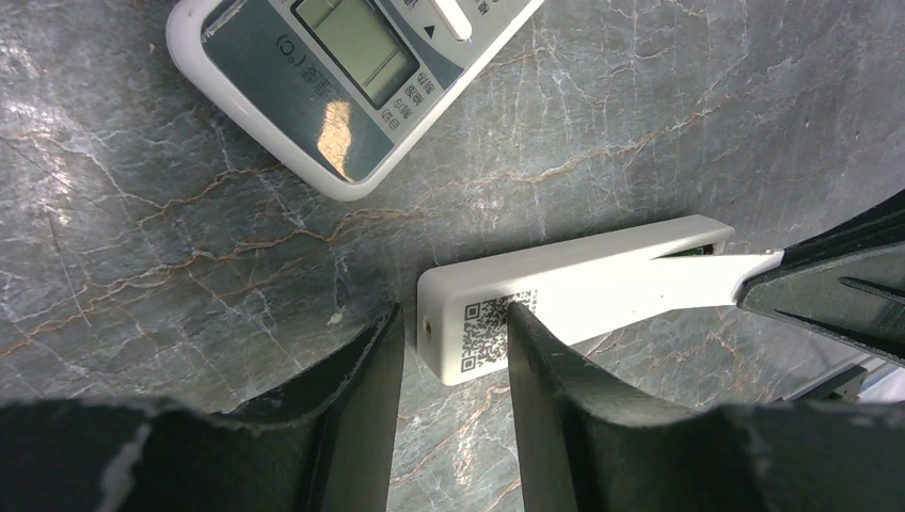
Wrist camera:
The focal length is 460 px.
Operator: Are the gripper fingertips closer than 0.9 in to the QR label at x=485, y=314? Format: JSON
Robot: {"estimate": true}
